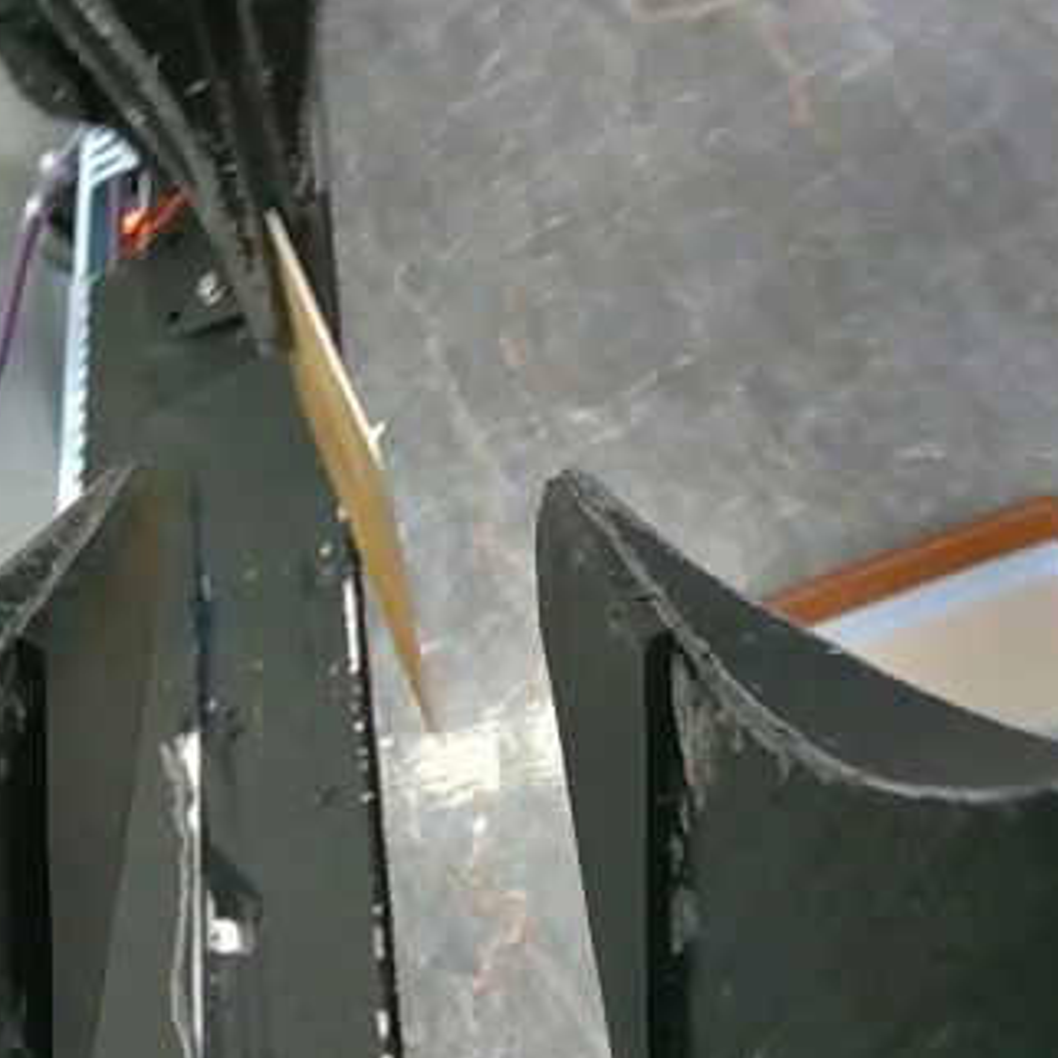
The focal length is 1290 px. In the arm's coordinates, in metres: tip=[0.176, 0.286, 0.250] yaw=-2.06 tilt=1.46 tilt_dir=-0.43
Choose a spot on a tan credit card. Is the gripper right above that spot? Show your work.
Tan credit card: at (326, 395)
Where the gripper would land: (773, 847)
Error right in the picture ≈ -0.020 m
Error up in the picture ≈ 0.036 m
Picture right, in the arm's axes = (cos(yaw), sin(yaw)) = (cos(-2.06), sin(-2.06)) = (-0.470, -0.883)
Picture up, in the arm's axes = (-sin(yaw), cos(yaw)) = (0.883, -0.470)
Move = error right × picture right + error up × picture up = -0.020 × (-0.470, -0.883) + 0.036 × (0.883, -0.470) = (0.041, 0.001) m
Goal = tip + move = (0.176, 0.286) + (0.041, 0.001) = (0.217, 0.287) m
Distance to move = √(0.041² + 0.001²) = 0.041 m
Lined up (within 0.02 m)? 0.041 ≥ 0.02, so no
